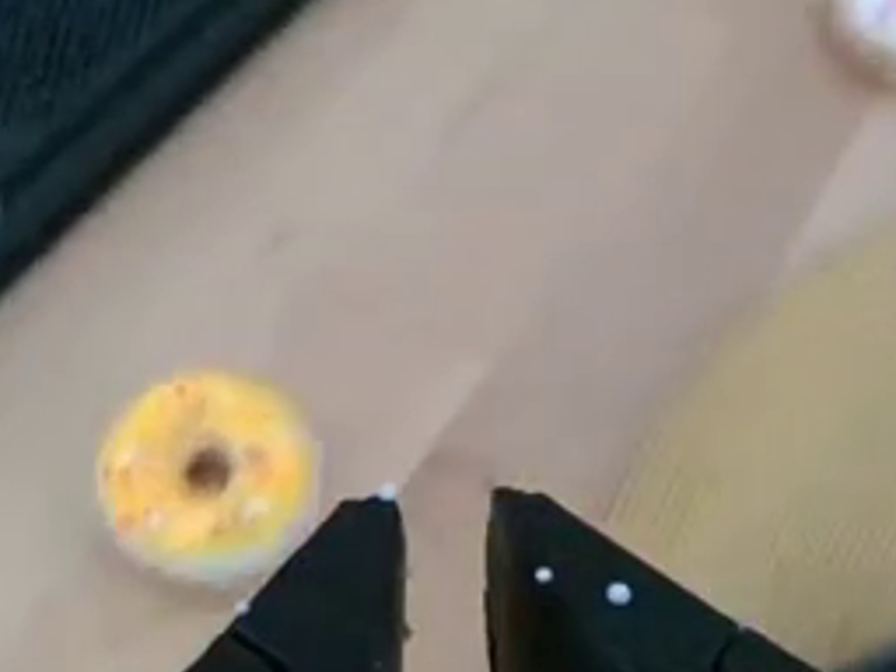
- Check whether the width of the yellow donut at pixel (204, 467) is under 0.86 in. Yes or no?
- no
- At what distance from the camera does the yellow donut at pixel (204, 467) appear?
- 9.6 in
